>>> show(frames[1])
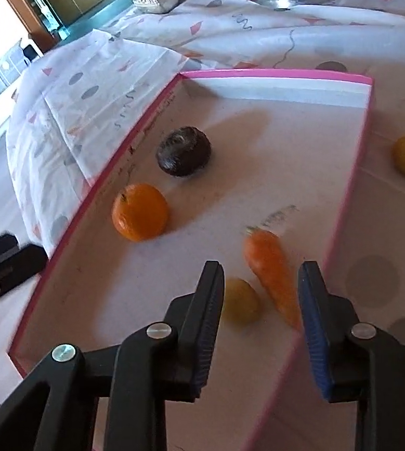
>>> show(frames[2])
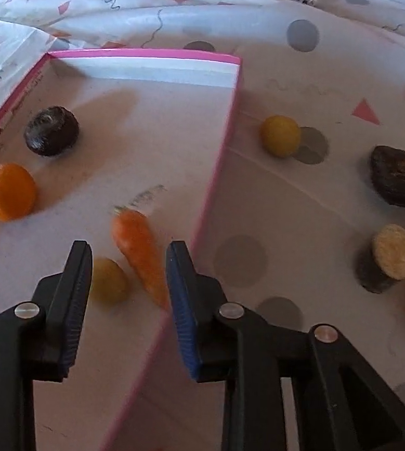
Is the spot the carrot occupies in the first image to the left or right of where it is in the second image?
Right.
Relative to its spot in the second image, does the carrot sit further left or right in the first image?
Right.
